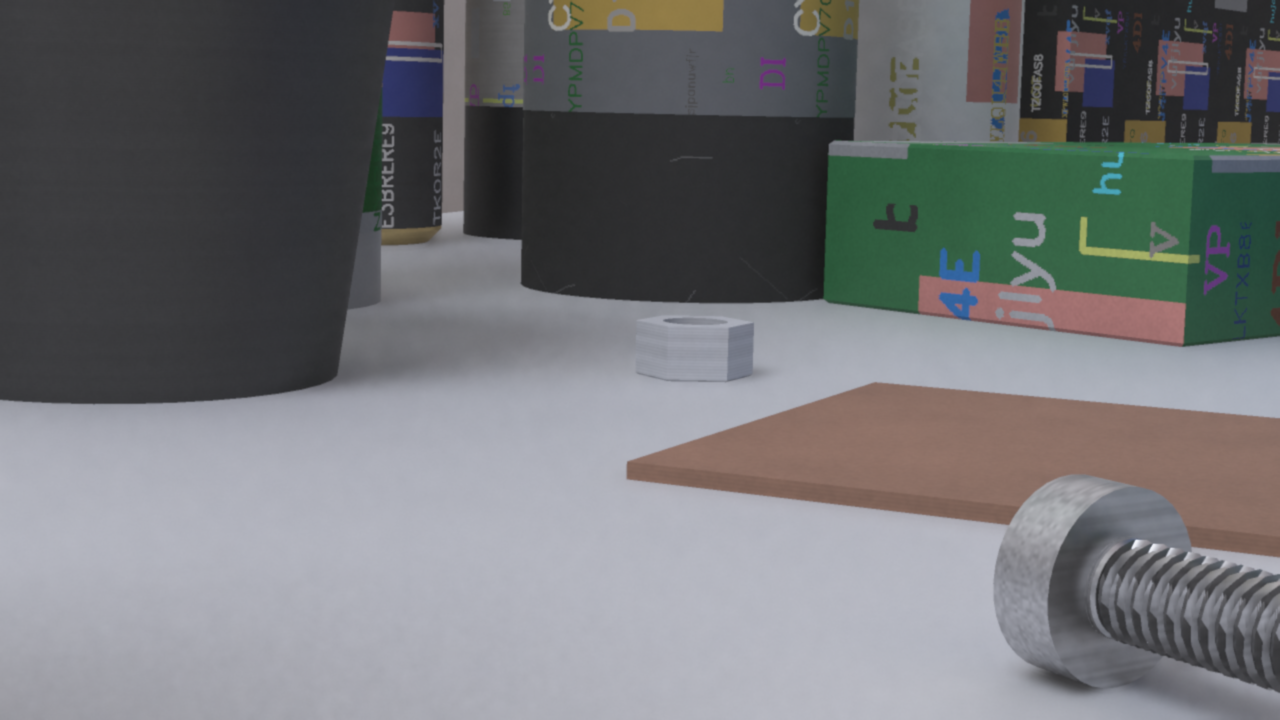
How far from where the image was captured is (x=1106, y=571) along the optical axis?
0.476 feet

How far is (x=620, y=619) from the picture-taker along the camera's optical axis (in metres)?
0.166

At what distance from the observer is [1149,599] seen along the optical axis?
0.141 m

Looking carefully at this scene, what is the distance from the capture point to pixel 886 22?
0.510 metres

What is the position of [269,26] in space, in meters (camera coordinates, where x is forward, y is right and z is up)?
(0.268, -0.050, 0.045)

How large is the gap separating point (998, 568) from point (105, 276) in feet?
0.514

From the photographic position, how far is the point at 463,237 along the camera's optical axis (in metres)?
0.612

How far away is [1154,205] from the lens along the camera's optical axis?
0.369 meters

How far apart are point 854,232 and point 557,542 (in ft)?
0.796

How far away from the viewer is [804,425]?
0.836ft

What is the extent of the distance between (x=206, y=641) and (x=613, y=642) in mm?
32

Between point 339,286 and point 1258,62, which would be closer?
point 339,286

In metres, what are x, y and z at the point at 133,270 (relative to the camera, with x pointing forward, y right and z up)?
(0.268, -0.068, 0.012)

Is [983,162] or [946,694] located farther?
[983,162]

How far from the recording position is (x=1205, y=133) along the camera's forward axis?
2.086 feet

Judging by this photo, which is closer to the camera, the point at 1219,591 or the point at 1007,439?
the point at 1219,591

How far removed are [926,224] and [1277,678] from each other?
28.3cm
